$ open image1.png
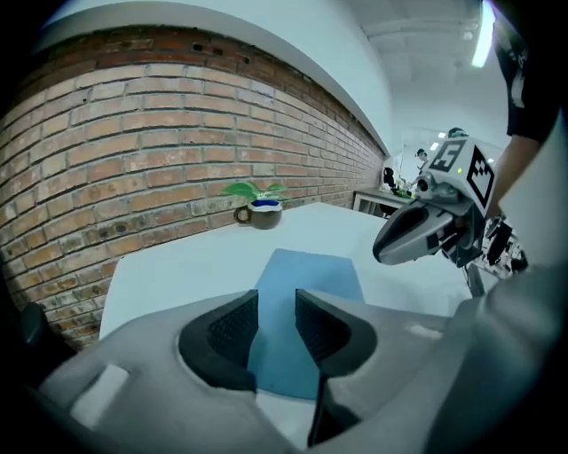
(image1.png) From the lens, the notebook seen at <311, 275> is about 20.0 cm away.
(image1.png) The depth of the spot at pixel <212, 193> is 43.3 cm.
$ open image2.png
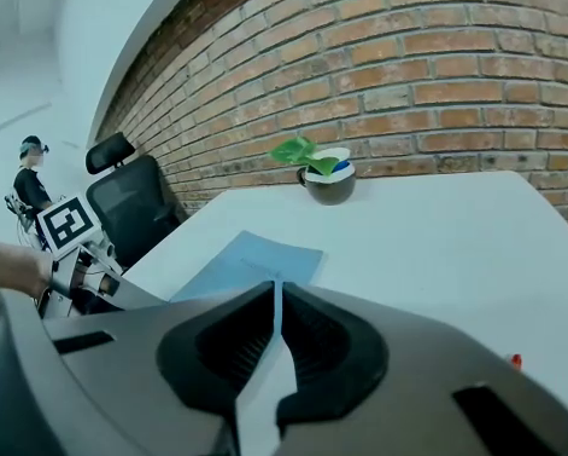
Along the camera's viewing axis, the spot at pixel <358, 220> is 28.9 cm out.
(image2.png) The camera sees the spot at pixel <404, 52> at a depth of 24.4 cm.
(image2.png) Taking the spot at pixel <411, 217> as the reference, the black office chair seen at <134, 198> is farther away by 64.0 cm.
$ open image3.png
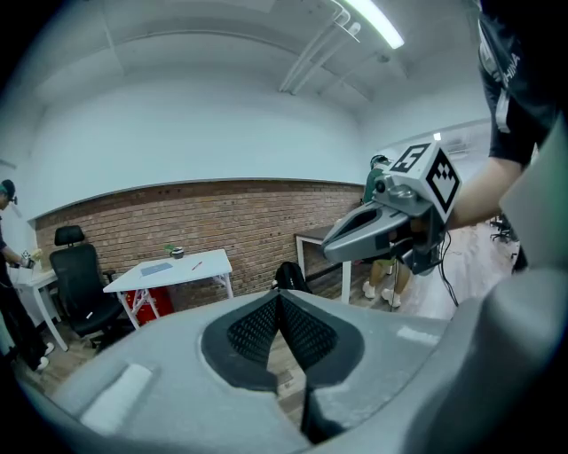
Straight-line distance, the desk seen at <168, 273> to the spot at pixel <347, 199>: 257.1 cm.
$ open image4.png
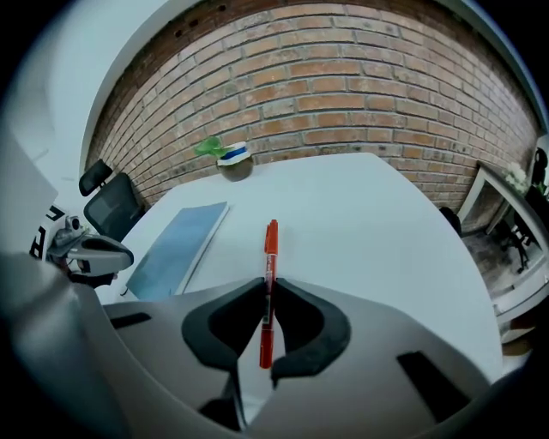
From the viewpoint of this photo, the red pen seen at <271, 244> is 13.6 cm away.
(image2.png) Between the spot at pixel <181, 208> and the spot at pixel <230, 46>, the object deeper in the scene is the spot at pixel <181, 208>.
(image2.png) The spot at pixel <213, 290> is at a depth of 25.0 cm.
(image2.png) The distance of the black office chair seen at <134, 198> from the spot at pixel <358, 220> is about 118.0 cm.
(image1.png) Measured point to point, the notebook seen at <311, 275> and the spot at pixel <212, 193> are 41.3 cm apart.
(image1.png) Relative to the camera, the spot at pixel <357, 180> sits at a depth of 135.0 cm.
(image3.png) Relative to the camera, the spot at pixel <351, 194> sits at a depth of 231.1 cm.
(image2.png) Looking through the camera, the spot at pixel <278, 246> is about 28.5 cm away.
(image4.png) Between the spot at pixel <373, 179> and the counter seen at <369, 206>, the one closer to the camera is the counter seen at <369, 206>.
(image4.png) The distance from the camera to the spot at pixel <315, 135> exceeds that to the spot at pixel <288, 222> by 22.4 cm.
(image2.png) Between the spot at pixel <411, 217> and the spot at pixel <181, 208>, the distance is 123.4 cm.
